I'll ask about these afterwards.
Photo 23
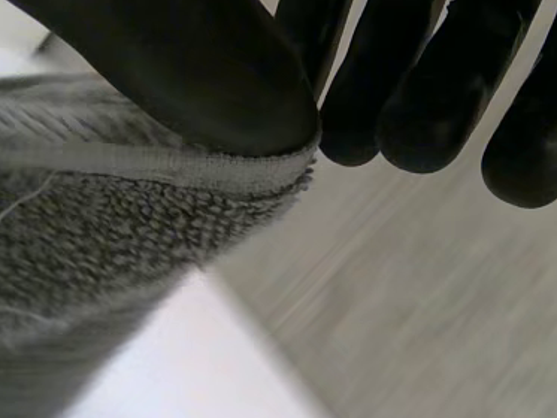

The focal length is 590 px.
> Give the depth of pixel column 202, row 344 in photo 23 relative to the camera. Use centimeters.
Approximately 59.9 centimetres.
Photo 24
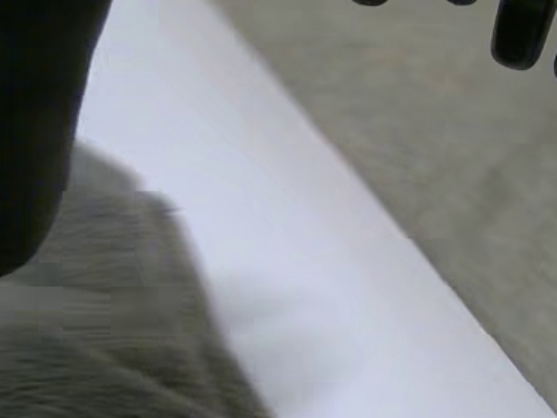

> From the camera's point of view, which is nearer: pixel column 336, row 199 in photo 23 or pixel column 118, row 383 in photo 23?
Pixel column 118, row 383 in photo 23.
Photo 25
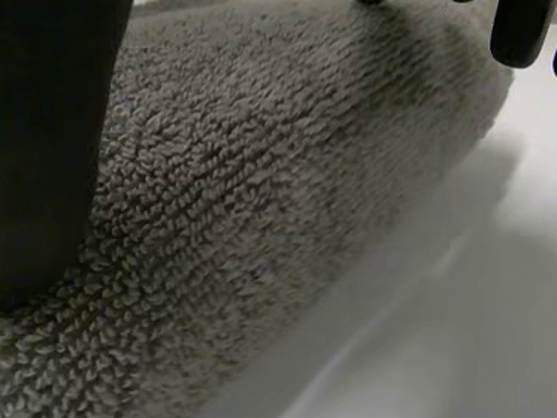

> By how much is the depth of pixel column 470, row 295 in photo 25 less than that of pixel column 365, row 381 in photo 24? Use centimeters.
16.5 centimetres.
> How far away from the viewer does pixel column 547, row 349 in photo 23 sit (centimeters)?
Approximately 53.3 centimetres.
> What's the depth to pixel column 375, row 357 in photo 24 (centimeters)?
Approximately 43.6 centimetres.
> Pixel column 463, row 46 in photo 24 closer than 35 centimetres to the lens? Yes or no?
No.
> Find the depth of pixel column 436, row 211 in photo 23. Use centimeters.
Approximately 60.1 centimetres.
